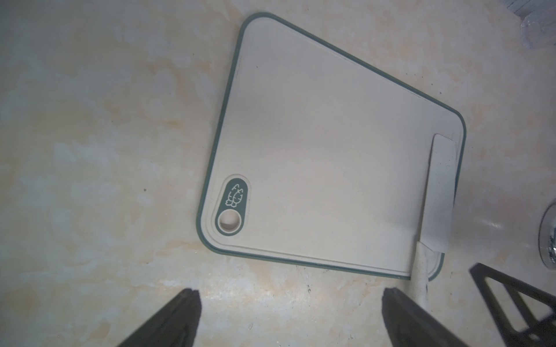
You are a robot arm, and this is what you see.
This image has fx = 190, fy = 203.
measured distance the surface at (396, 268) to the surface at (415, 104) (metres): 0.254
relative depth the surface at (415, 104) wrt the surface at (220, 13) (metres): 0.092
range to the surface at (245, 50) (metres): 0.238
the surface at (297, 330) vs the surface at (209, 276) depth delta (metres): 0.035
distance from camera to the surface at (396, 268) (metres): 0.315
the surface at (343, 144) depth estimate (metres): 0.282
